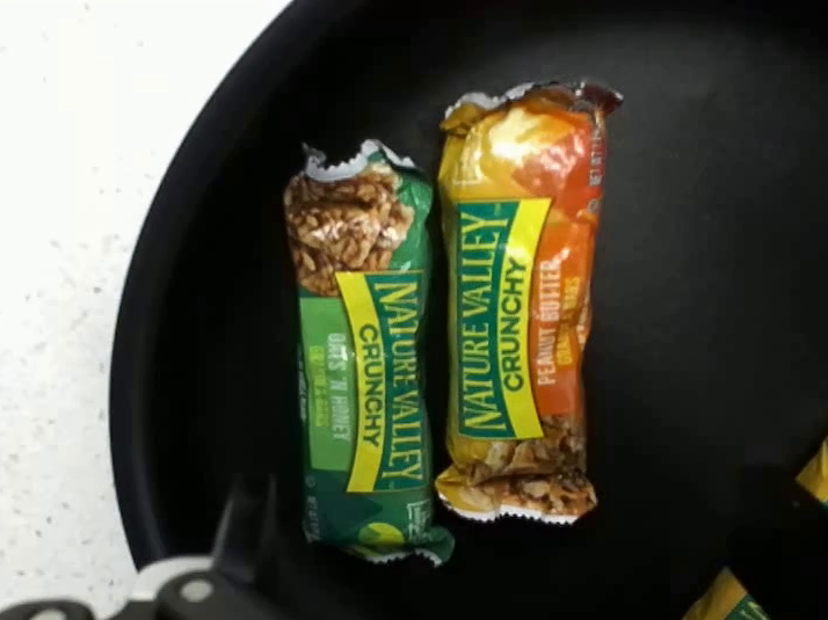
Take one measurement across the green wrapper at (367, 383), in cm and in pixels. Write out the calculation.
Actual size: about 12.1 cm
Opposite edges: (355, 156), (378, 560)
Size in the image = sqrt((378 - 355)^2 + (560 - 156)^2) = 405 px
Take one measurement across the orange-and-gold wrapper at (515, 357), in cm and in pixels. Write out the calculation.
Actual size: about 12.0 cm
Opposite edges: (506, 515), (533, 86)
Size in the image = sqrt((533 - 506)^2 + (515 - 86)^2) = 430 px
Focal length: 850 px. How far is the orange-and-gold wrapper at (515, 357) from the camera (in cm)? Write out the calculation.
Distance = focal length * actual size / size in the image = 850 * 12.0 / 430 = 23.7 cm
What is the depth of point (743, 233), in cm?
24.2
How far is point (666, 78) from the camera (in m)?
0.23
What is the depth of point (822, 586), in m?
0.12
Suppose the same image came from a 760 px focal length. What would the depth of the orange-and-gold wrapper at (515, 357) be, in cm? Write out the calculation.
Distance = focal length * actual size / size in the image = 760 * 12.0 / 430 = 21.2 cm
